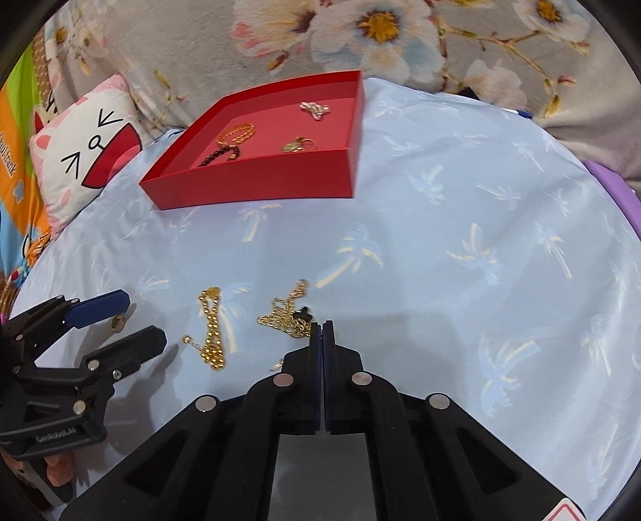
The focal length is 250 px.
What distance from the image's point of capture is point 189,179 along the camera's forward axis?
0.206 metres

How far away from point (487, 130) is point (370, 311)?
0.287 meters

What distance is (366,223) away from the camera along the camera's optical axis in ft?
0.594

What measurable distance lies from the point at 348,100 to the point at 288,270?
301 millimetres

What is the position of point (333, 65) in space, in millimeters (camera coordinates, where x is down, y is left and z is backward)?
(-364, -20, -333)

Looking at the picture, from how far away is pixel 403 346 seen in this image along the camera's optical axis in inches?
4.72

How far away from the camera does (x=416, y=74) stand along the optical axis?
30.9 cm

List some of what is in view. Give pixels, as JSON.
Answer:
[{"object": "beaded gold chain", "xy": [212, 333]}, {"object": "thin gold chain", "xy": [287, 313]}]

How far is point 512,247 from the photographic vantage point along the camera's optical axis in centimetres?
14.5

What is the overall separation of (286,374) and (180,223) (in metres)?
0.216

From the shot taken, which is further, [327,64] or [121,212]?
[327,64]

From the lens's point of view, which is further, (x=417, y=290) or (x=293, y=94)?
(x=293, y=94)

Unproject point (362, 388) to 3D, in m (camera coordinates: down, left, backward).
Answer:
(0.037, -0.013, -0.071)

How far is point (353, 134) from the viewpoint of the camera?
0.187 meters

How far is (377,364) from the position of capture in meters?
0.116

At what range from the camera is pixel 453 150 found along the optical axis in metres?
0.218

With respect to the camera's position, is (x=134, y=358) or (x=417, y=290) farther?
(x=417, y=290)

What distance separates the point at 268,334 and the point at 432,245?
12.1 centimetres
